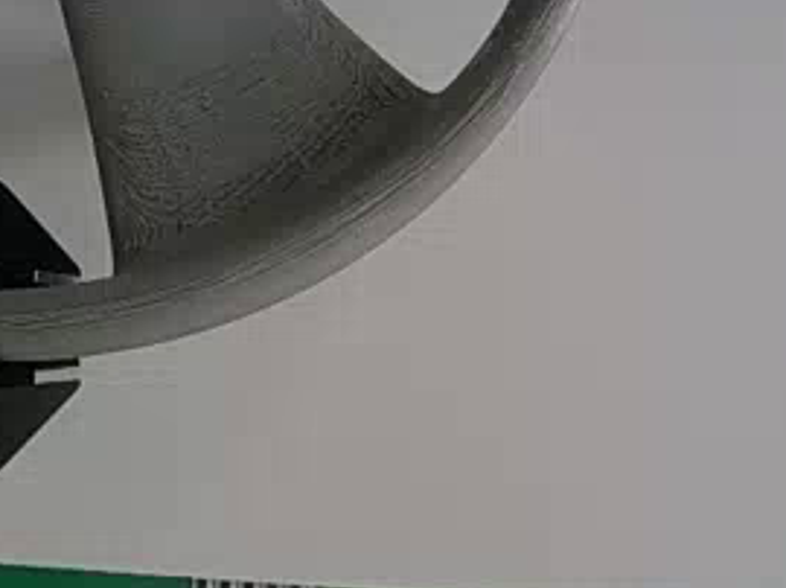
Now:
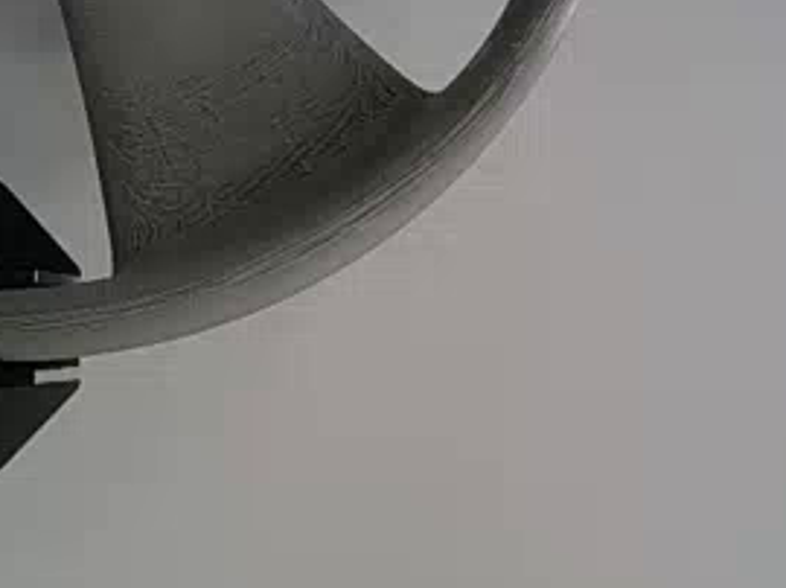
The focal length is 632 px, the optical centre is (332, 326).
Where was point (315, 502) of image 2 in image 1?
[337, 463]
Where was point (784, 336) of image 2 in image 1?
[725, 321]
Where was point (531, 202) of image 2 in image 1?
[502, 220]
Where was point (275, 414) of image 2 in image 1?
[303, 396]
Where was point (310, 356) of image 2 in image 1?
[328, 350]
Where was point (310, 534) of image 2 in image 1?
[333, 488]
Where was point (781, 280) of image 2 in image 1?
[721, 275]
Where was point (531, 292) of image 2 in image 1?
[505, 293]
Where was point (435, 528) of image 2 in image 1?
[433, 483]
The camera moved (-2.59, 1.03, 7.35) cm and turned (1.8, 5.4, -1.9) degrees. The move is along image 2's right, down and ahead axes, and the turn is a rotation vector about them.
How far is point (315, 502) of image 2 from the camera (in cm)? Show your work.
Same point in image 1: (337, 463)
Lens distortion: small
Without the rotation = (337, 463) rotated by (-1.8, -5.4, 1.9) degrees = (272, 484)
Parallax in x = 272 - 315 = -43 px
Pixels from centre = 272 - 332 = -60 px
Depth = (focal length * move right - pixels from centre * move ahead) / parallax = (632 * (-2.59) - (-60) * 7.35) / (-43) = (-1636.88 - (-441)) / (-43) = -1195.88 / (-43) = 27.8 cm
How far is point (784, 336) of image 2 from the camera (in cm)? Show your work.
Same point in image 1: (725, 321)
Lens distortion: small
Without the rotation = (725, 321) rotated by (-1.8, -5.4, 1.9) degrees = (647, 352)
Parallax in x = 647 - 784 = -137 px
Pixels from centre = 647 - 332 = 315 px
Depth = (focal length * move right - pixels from centre * move ahead) / parallax = (632 * (-2.59) - 315 * 7.35) / (-137) = (-1636.88 - 2315.25) / (-137) = -3952.13 / (-137) = 28.8 cm
